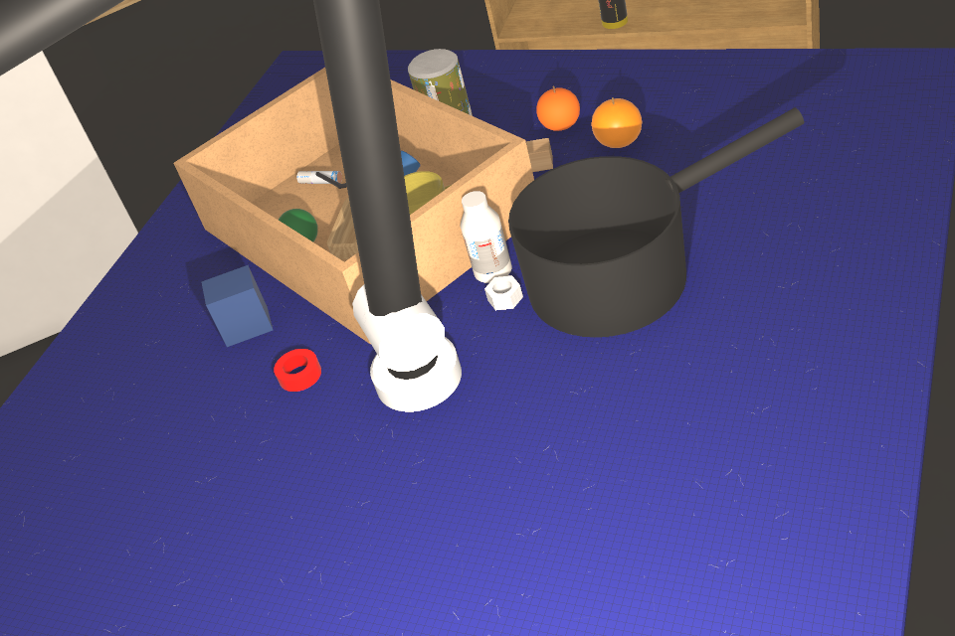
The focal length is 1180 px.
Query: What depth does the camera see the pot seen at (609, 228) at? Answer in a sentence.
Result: Relative to the camera, the pot seen at (609, 228) sits at a depth of 1.51 m.
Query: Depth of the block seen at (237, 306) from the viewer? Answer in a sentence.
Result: The depth of the block seen at (237, 306) is 1.47 m.
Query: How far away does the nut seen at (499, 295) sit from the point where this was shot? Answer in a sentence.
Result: The camera sees the nut seen at (499, 295) at a depth of 1.44 m.
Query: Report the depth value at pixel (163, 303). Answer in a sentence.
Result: The camera's distance to pixel (163, 303) comes out to 1.60 m.
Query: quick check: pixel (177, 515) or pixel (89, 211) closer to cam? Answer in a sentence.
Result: Of pixel (177, 515) and pixel (89, 211), the lower depth value goes to pixel (177, 515).
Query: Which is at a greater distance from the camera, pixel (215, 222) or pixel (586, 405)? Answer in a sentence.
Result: Of pixel (215, 222) and pixel (586, 405), the more remote from the camera is pixel (215, 222).
